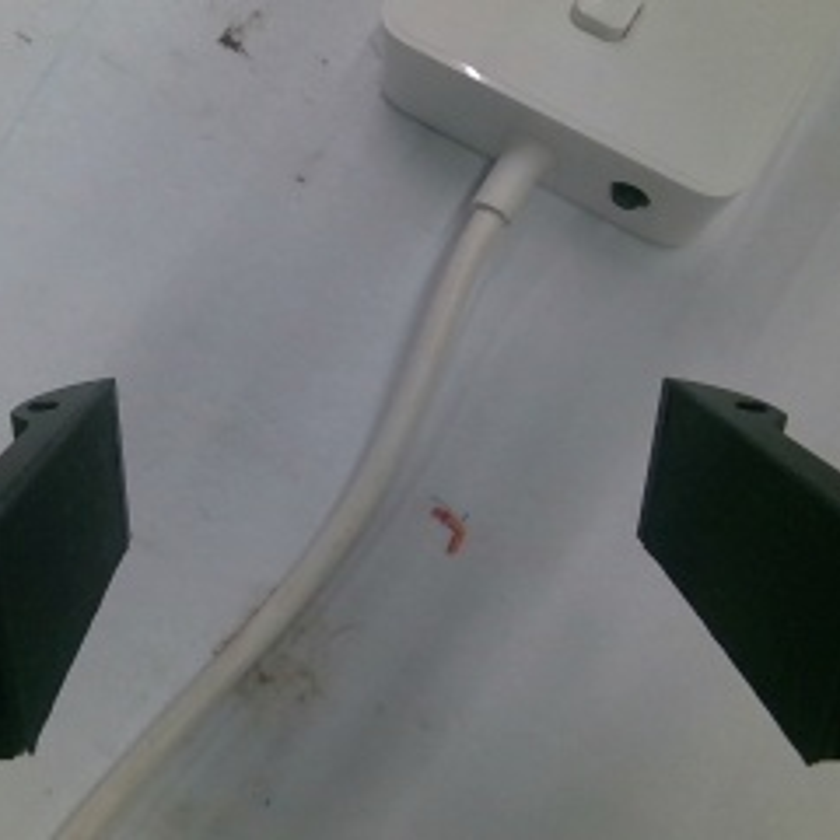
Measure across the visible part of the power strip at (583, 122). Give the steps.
Physical size ~ 7.8 cm
Edge pixels: (421, 122), (792, 122)
Size in the image = 792 - 421 = 371 px
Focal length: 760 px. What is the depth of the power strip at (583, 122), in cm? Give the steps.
Depth = focal length * physical size / size in the image = 760 * 7.8 / 371 = 16.0 cm
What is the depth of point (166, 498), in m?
0.186
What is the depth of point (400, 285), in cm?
18.5
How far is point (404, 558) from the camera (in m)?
0.177
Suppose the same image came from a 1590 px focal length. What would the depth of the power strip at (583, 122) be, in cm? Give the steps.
Depth = focal length * physical size / size in the image = 1590 * 7.8 / 371 = 33.4 cm
